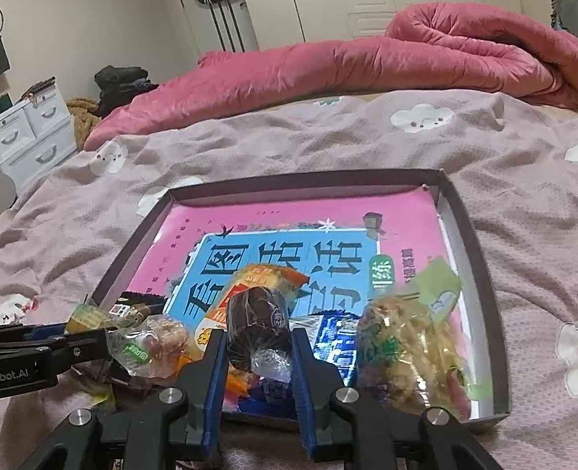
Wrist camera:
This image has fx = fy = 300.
How far apart, point to point, are the spot at <378, 192> and the spot at <285, 437>? [centimetres] Digits only.
23.0
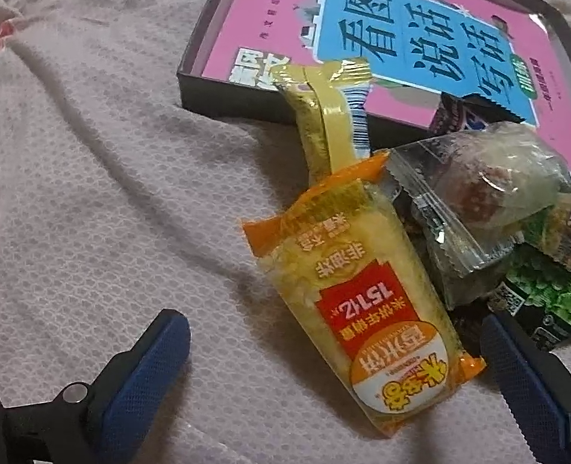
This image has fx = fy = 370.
How far apart, point to point, are the spot at <409, 234> and the spot at <407, 411>? [centimetres] Digits only.
6.4
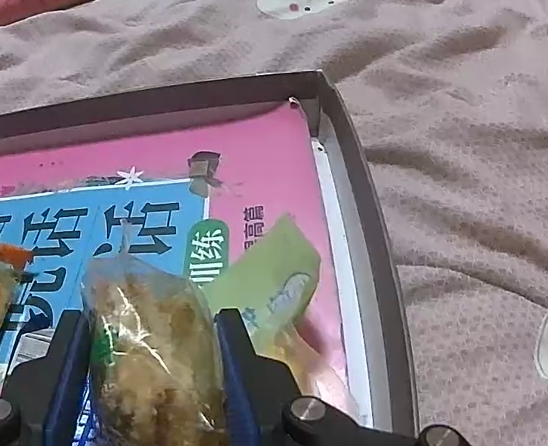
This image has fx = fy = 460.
How far apart, point to point, are the spot at <449, 255> and the spot at <199, 382>? [centimetres] Digits only.
13.0
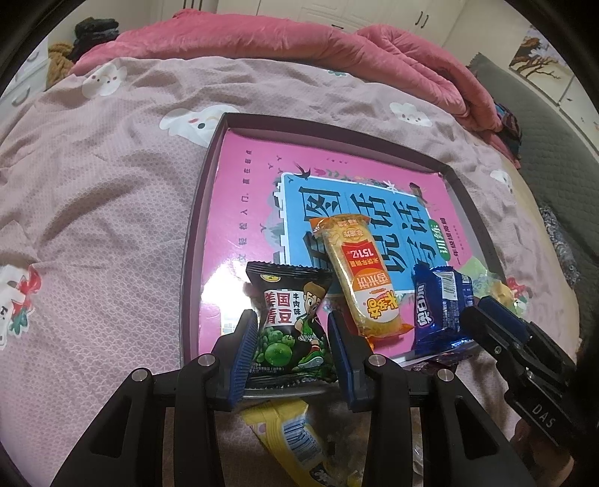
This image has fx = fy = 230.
How far apart, point to point, are the spot at <451, 235> and the spot at <263, 231>? [centimetres] Digits only.
21.1
